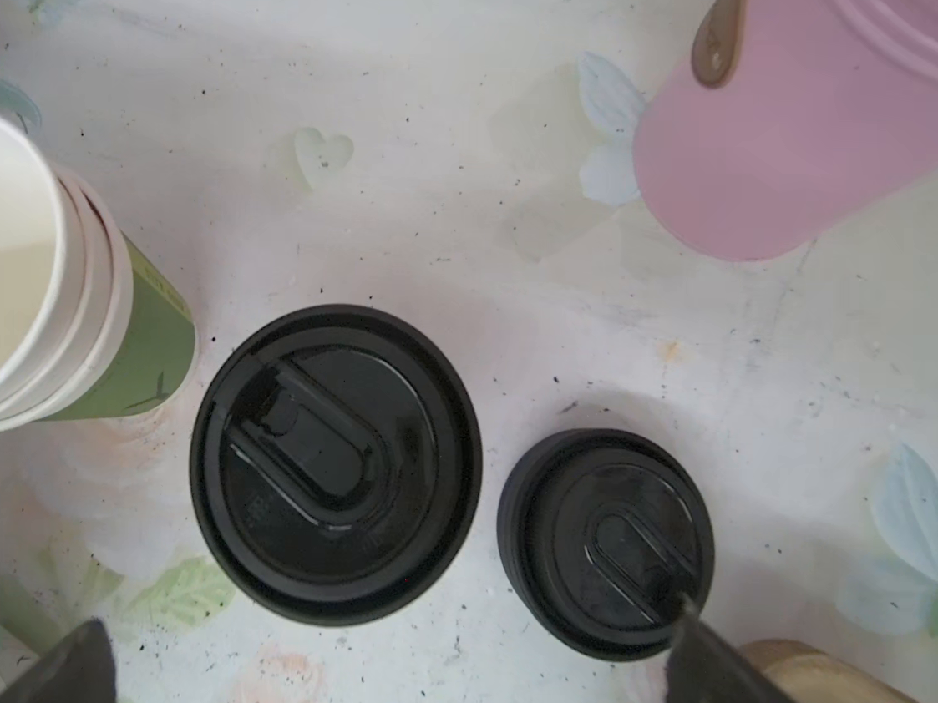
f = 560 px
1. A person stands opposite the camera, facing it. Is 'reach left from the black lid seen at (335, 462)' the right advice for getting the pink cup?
Yes
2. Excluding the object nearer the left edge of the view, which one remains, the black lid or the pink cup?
The pink cup
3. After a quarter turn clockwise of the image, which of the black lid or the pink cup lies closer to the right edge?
The pink cup
